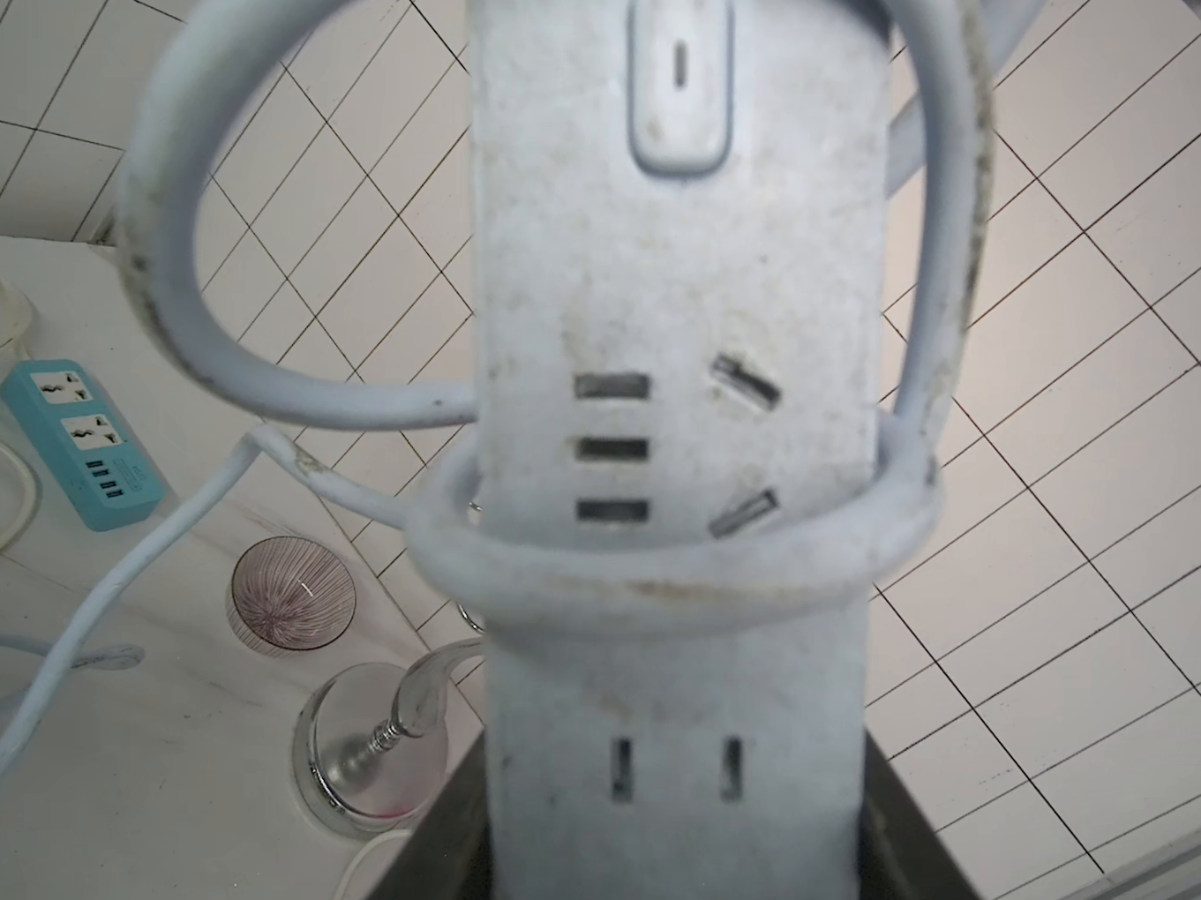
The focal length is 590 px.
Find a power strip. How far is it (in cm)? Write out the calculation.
Location: (69, 418)
Edges: (32, 361), (137, 521)
Size in pixels = √((137 - 32)² + (521 - 361)²) = 191 px
True size ≈ 16.6 cm
Depth = focal length × true size / size in pixels = 590 × 16.6 / 191 = 51.3 cm
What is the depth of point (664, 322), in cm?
6.5
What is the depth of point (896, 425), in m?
0.074
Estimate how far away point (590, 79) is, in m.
0.060
